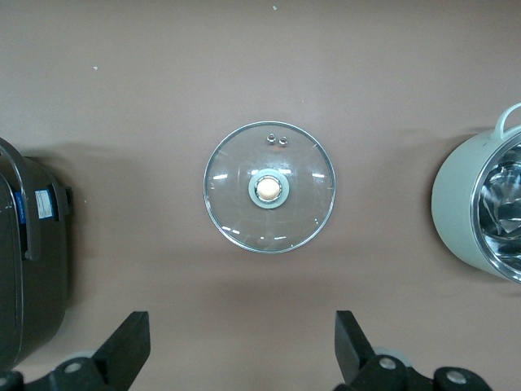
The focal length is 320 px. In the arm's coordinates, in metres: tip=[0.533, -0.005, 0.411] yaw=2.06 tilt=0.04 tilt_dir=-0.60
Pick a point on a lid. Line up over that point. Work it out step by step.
Lid: pixel (270, 174)
Going straight down, the gripper lands at: (266, 208)
Offset right in the picture ≈ 0.009 m
Offset up in the picture ≈ 0.062 m
Picture right, in the arm's axes = (cos(yaw), sin(yaw)) = (cos(2.06), sin(2.06)) = (-0.470, 0.883)
Picture up, in the arm's axes = (-sin(yaw), cos(yaw)) = (-0.883, -0.470)
Move = offset right × picture right + offset up × picture up = 0.009 × (-0.470, 0.883) + 0.062 × (-0.883, -0.470) = (-0.059, -0.021) m
Target = tip + move = (0.533, -0.005) + (-0.059, -0.021) = (0.474, -0.026) m
Distance to move = √((-0.059)² + (-0.021)²) = 0.063 m
Lined up before the move (within 0.02 m)? 0.063 ≥ 0.02, so no
